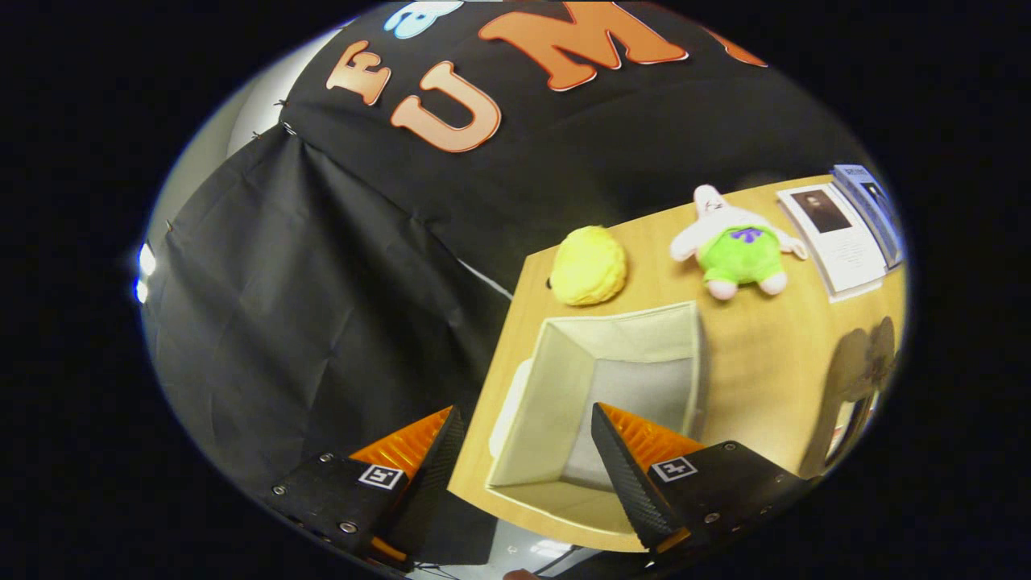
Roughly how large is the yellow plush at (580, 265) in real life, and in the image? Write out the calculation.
Real span ~ 13.6 cm
Endpoints: (553, 265), (626, 265)
Span in the image = 626 - 553 = 73 px
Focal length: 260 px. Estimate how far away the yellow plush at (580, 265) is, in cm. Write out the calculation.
Distance = focal length * real span / span in the image = 260 * 13.6 / 73 = 48.4 cm
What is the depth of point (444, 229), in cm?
97.0
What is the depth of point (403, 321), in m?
0.840
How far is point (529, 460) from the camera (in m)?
0.281
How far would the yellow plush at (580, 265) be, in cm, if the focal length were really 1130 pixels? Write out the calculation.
Distance = focal length * real span / span in the image = 1130 * 13.6 / 73 = 210.5 cm
